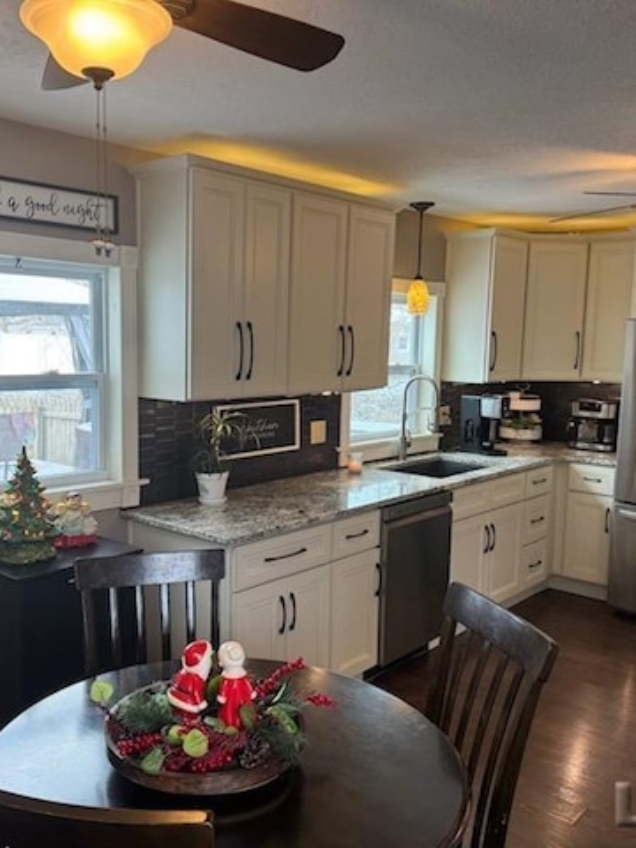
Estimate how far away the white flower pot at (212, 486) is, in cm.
340.4
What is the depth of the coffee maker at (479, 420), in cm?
498.0
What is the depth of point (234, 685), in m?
1.513
